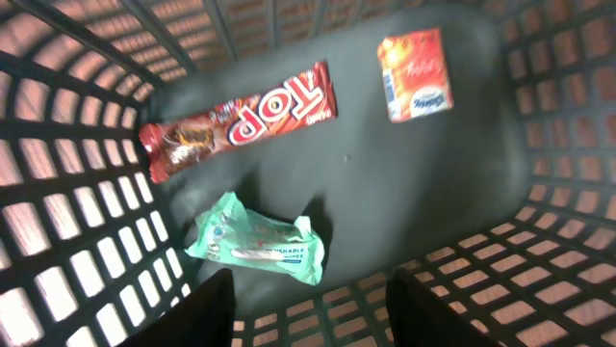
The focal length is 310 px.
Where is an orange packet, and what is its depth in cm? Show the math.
Location: (411, 57)
Edge pixels: (407, 34), (422, 114)
Apparent size = sqrt((422 - 407)**2 + (114 - 34)**2) = 81 px
Physical size ~ 7.3 cm
Distance = focal length * physical size / apparent size = 310 * 7.3 / 81 = 27.9 cm
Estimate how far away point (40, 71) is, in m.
0.164
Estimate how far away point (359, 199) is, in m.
0.310
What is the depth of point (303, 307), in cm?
28.9
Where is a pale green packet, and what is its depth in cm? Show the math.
Location: (244, 239)
Edge pixels: (197, 220), (323, 251)
Apparent size = sqrt((323 - 197)**2 + (251 - 220)**2) = 130 px
Physical size ~ 11.4 cm
Distance = focal length * physical size / apparent size = 310 * 11.4 / 130 = 27.2 cm
